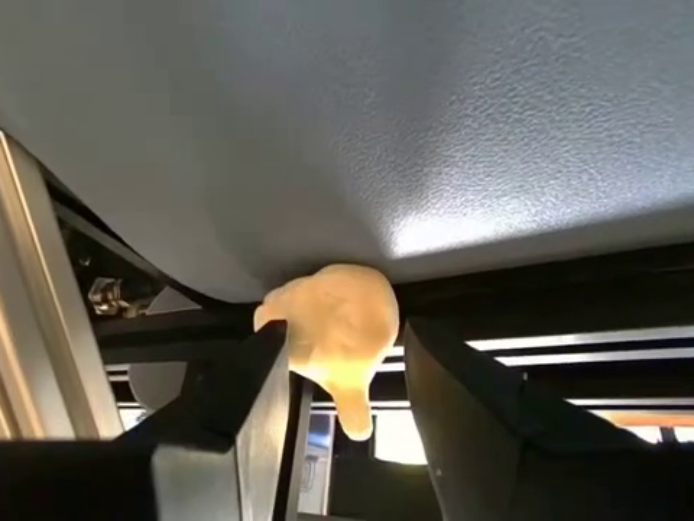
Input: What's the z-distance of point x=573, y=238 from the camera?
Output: In camera coordinates, point x=573, y=238 has a depth of 0.115 meters.
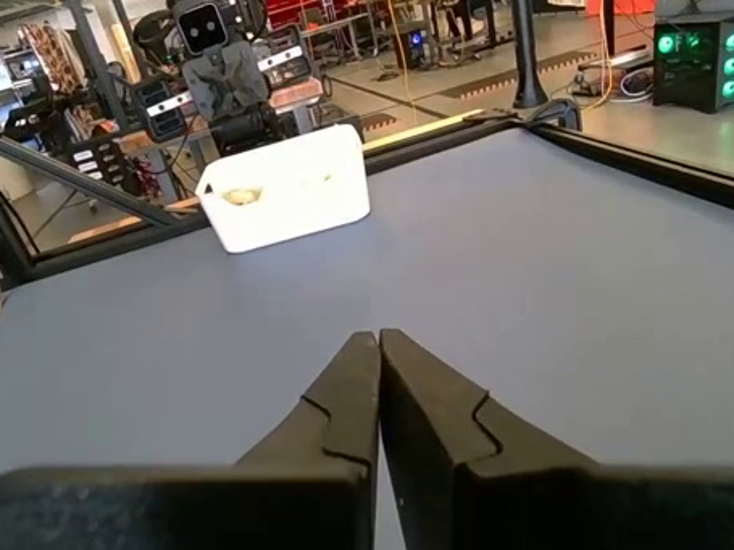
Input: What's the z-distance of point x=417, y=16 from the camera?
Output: In camera coordinates, point x=417, y=16 has a depth of 4.925 meters.
